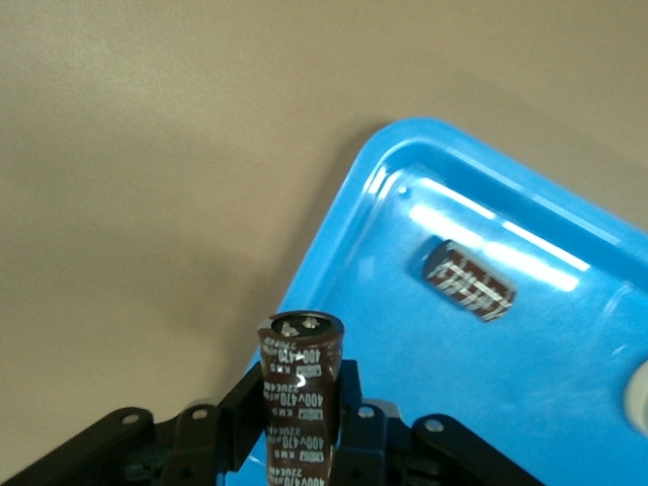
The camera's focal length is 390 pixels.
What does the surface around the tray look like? It is a plain, smooth beige or tan surface.
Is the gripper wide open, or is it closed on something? It is closed around a brown cylinder with pale printing on it.
Compare the depth of point [459, 387] and the upright brown capacitor at [301, 390]; which is closer to the camera? The upright brown capacitor at [301, 390]
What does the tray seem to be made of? Shiny plastic
Which has more distance from the camera: the blue tray at [527, 354] or point [317, 471]? The blue tray at [527, 354]
